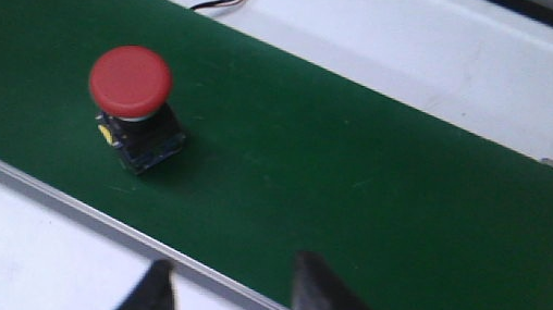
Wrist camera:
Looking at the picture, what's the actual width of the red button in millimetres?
around 34 mm

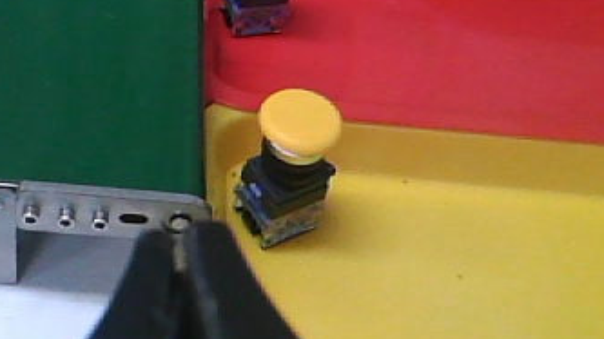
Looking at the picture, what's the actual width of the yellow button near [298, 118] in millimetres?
around 37 mm

